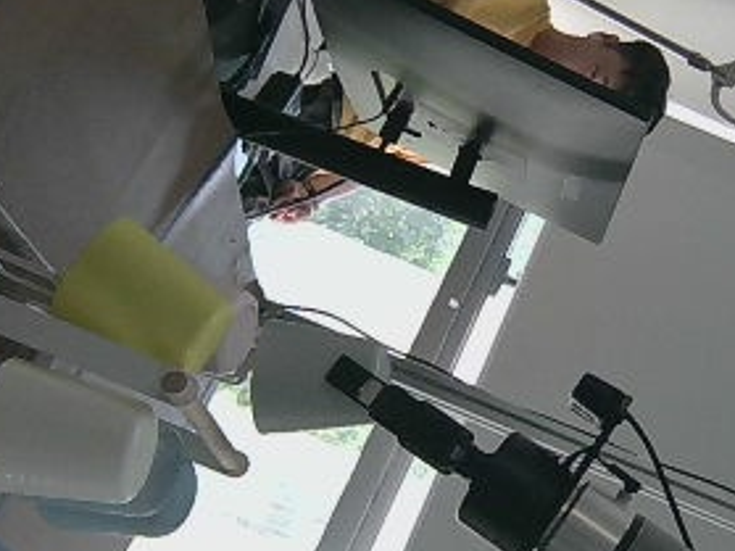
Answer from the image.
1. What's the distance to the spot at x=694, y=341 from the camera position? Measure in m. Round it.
2.72
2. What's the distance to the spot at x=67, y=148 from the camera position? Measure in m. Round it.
0.84
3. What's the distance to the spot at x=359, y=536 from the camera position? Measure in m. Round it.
2.75
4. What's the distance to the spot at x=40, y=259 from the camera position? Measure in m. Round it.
0.84
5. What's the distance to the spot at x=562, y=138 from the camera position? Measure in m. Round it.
1.11
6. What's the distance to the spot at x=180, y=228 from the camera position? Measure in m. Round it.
1.10
